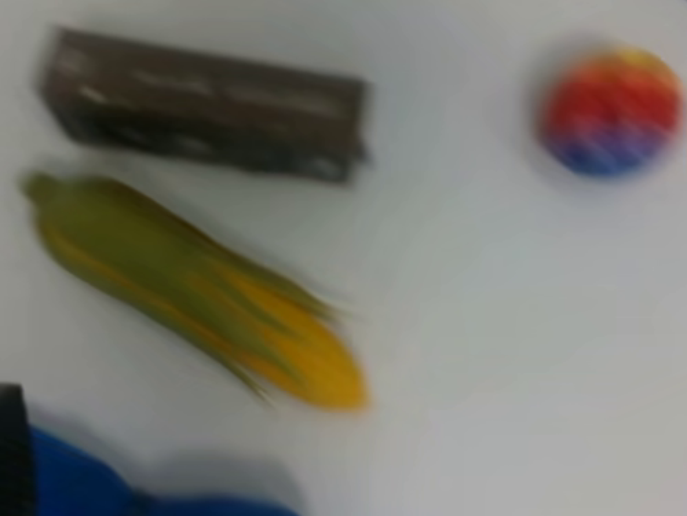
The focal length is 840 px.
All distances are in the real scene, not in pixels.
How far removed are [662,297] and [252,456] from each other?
21.7 centimetres

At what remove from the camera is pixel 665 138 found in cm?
41.2

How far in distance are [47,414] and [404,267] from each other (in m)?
0.185

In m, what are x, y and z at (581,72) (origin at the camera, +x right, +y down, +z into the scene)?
(0.124, -0.097, 0.436)

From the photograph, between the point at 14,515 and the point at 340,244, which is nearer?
the point at 14,515

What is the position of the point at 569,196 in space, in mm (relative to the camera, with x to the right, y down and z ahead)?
(118, -32, 437)

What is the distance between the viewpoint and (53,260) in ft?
1.382

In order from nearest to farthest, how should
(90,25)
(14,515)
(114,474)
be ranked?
(14,515)
(114,474)
(90,25)

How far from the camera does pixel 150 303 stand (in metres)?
0.388

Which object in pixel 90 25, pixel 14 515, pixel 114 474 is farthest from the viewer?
pixel 90 25

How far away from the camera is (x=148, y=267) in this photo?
1.261 ft

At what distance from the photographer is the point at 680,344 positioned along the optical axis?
416mm

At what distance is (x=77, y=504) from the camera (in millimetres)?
373

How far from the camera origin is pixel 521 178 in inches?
17.27

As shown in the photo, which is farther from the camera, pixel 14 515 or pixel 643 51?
pixel 643 51

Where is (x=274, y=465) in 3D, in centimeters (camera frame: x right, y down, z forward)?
(-3.2, 9.8, 39.9)

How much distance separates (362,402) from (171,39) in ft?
0.721

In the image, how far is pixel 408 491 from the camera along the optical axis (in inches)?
15.67

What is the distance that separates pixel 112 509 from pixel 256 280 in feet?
0.391

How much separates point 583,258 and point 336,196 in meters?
0.130

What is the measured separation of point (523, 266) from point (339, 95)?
0.132 metres

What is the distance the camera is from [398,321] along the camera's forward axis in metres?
0.418

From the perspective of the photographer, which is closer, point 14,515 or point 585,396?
point 14,515
